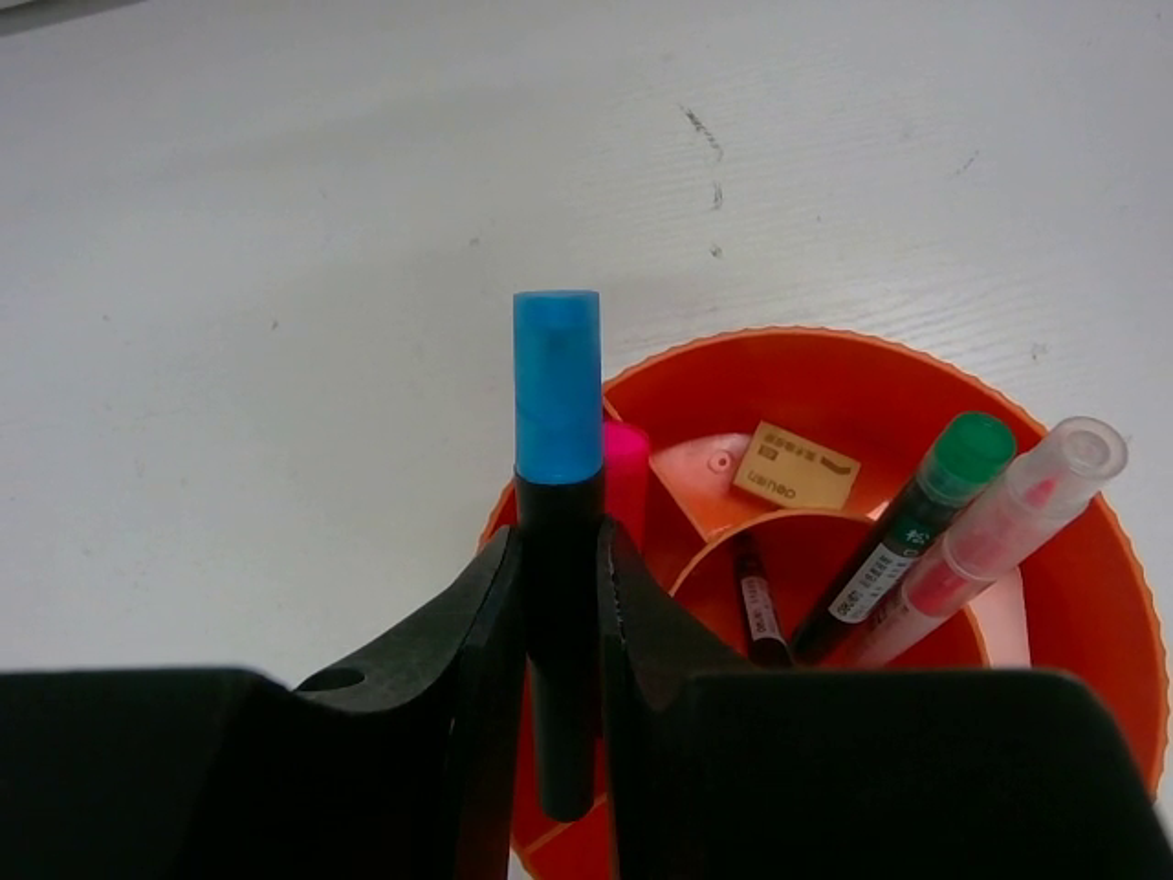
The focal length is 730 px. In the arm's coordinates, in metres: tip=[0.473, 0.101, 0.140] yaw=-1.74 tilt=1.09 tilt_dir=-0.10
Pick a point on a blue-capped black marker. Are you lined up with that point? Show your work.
Blue-capped black marker: at (559, 477)
Going straight down, the gripper lands at: (564, 538)
Error right in the image ~ 0.004 m
Error up in the image ~ 0.008 m
Image right, in the arm's axes = (cos(yaw), sin(yaw)) = (cos(-1.74), sin(-1.74)) = (-0.168, -0.986)
Image up, in the arm's axes = (-sin(yaw), cos(yaw)) = (0.986, -0.168)
Move = error right * image right + error up * image up = 0.004 * (-0.168, -0.986) + 0.008 * (0.986, -0.168) = (0.007, -0.005) m
Goal = tip + move = (0.473, 0.101) + (0.007, -0.005) = (0.480, 0.096) m
Distance to move = sqrt(0.007**2 + (-0.005)**2) = 0.009 m
Lined up (within 0.02 m)? 0.009 < 0.02, so yes
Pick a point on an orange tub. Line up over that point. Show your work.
Orange tub: at (1100, 607)
Going straight down, the gripper lands at: (564, 538)
Error right in the image ~ 0.119 m
Error up in the image ~ -0.016 m
Image right, in the arm's axes = (cos(yaw), sin(yaw)) = (cos(-1.74), sin(-1.74)) = (-0.168, -0.986)
Image up, in the arm's axes = (-sin(yaw), cos(yaw)) = (0.986, -0.168)
Move = error right * image right + error up * image up = 0.119 * (-0.168, -0.986) + (-0.016) * (0.986, -0.168) = (-0.036, -0.115) m
Goal = tip + move = (0.473, 0.101) + (-0.036, -0.115) = (0.437, -0.014) m
Distance to move = sqrt((-0.036)**2 + (-0.115)**2) = 0.121 m
Lined up already (within 0.02 m)? 0.121 >= 0.02, so no
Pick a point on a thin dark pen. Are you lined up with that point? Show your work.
Thin dark pen: at (756, 594)
Going straight down, the gripper lands at: (564, 538)
Error right in the image ~ 0.042 m
Error up in the image ~ -0.012 m
Image right, in the arm's axes = (cos(yaw), sin(yaw)) = (cos(-1.74), sin(-1.74)) = (-0.168, -0.986)
Image up, in the arm's axes = (-sin(yaw), cos(yaw)) = (0.986, -0.168)
Move = error right * image right + error up * image up = 0.042 * (-0.168, -0.986) + (-0.012) * (0.986, -0.168) = (-0.019, -0.039) m
Goal = tip + move = (0.473, 0.101) + (-0.019, -0.039) = (0.454, 0.062) m
Distance to move = sqrt((-0.019)**2 + (-0.039)**2) = 0.043 m
Lined up (within 0.02 m)? 0.043 >= 0.02, so no
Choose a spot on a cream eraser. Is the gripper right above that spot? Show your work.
Cream eraser: at (798, 468)
Going straight down, the gripper lands at: (564, 538)
Error right in the image ~ 0.058 m
Error up in the image ~ 0.025 m
Image right, in the arm's axes = (cos(yaw), sin(yaw)) = (cos(-1.74), sin(-1.74)) = (-0.168, -0.986)
Image up, in the arm's axes = (-sin(yaw), cos(yaw)) = (0.986, -0.168)
Move = error right * image right + error up * image up = 0.058 * (-0.168, -0.986) + 0.025 * (0.986, -0.168) = (0.015, -0.061) m
Goal = tip + move = (0.473, 0.101) + (0.015, -0.061) = (0.488, 0.040) m
Distance to move = sqrt(0.015**2 + (-0.061)**2) = 0.063 m
Lined up (within 0.02 m)? 0.063 >= 0.02, so no
